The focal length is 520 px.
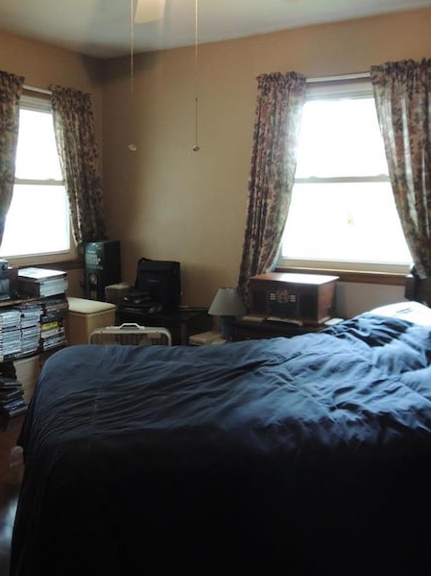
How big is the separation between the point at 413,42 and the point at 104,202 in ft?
9.01

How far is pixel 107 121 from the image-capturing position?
4502 mm

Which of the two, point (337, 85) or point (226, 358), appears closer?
point (226, 358)

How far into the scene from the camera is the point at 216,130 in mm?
3998

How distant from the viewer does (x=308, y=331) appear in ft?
11.2

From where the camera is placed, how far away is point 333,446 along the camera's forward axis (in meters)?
1.68

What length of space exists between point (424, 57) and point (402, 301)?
156 cm

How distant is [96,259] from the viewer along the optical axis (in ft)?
14.0

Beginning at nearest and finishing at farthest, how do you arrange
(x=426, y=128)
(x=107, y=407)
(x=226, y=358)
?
(x=107, y=407)
(x=226, y=358)
(x=426, y=128)

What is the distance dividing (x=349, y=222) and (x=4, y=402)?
8.71 ft

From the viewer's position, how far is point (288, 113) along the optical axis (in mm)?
3624

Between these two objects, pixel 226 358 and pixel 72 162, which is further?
pixel 72 162

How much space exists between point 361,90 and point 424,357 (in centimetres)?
205

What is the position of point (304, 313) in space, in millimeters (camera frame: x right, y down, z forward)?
(577, 157, 3451)

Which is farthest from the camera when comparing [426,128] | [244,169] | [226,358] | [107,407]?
[244,169]

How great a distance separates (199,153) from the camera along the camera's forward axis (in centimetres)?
409

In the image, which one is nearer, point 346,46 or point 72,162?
point 346,46

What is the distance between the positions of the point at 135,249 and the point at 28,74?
165 centimetres

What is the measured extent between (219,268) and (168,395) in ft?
7.22

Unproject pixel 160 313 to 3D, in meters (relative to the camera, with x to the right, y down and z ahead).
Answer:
(-0.42, 0.18, 3.99)

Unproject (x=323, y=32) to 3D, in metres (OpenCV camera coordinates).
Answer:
(0.75, -1.78, 3.53)

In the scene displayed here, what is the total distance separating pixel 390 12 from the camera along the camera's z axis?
329 centimetres

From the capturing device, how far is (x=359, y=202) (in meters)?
3.70
